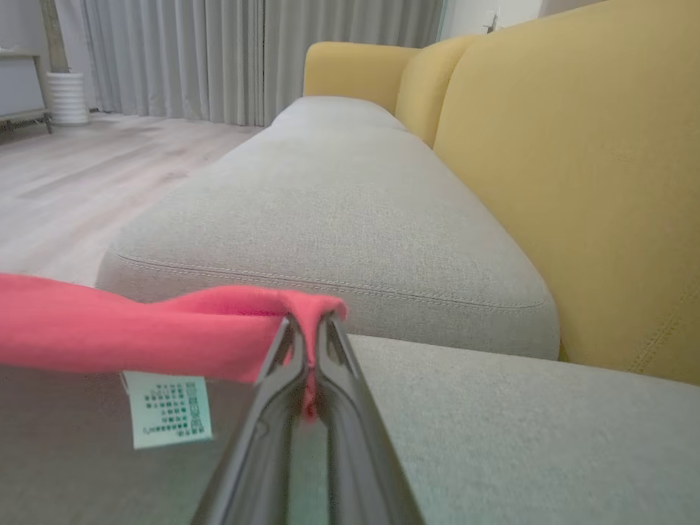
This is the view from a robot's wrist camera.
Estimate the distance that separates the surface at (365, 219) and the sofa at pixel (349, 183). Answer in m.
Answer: About 0.14 m, straight-line.
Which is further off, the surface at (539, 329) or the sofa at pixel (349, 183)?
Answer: I think the sofa at pixel (349, 183).
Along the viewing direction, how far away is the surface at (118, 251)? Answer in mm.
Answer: I'd estimate 387 mm.
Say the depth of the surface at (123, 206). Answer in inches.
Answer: Looks like 52 in.
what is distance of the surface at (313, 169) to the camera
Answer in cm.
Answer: It's 63 cm away.
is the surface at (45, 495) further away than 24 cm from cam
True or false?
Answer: false
